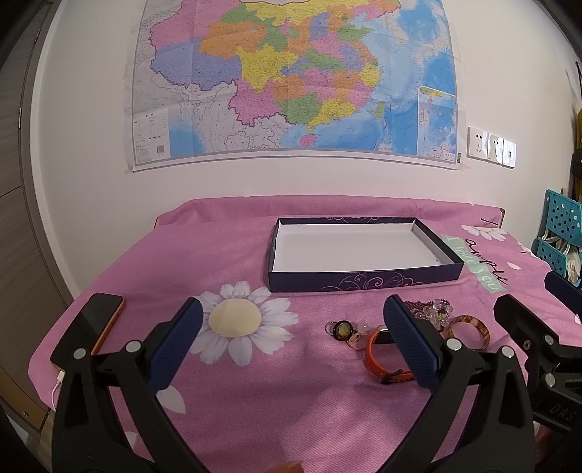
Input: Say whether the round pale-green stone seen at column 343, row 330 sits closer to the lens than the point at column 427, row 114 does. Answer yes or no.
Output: Yes
